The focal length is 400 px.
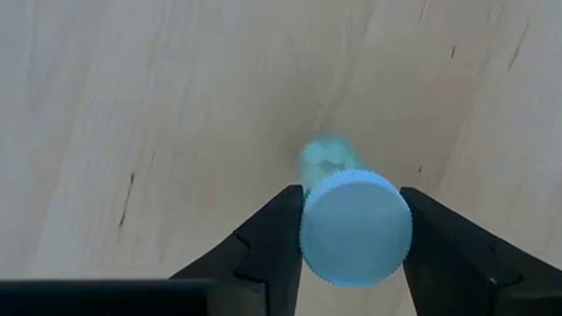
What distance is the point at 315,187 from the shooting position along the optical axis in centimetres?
9.2

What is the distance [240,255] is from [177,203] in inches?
3.67

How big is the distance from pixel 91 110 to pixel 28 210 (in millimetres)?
46

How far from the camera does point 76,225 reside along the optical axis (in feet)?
0.525

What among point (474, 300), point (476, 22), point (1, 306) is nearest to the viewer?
point (1, 306)

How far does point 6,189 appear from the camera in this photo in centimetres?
15.9

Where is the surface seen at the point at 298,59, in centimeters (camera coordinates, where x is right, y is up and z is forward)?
(0.7, 3.7, 14.7)

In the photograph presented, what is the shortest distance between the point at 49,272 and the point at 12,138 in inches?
2.08

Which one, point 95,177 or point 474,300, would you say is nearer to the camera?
point 474,300

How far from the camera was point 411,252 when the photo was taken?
9.1 centimetres

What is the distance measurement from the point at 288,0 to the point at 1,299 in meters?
0.130

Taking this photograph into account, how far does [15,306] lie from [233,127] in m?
0.117

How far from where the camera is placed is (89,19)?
0.487 ft

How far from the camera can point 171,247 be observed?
0.524 feet

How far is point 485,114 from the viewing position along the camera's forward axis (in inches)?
5.77

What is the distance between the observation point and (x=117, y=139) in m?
0.154

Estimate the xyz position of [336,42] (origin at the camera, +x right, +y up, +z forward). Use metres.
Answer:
(0.021, 0.043, 0.145)

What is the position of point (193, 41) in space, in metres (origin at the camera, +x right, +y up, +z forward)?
(-0.032, 0.043, 0.148)

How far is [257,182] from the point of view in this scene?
0.154 m

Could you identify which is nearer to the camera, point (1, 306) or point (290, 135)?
point (1, 306)

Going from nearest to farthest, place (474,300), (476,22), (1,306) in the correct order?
(1,306) → (474,300) → (476,22)

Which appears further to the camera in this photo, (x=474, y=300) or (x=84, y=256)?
(x=84, y=256)

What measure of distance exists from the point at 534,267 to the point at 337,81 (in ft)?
0.330
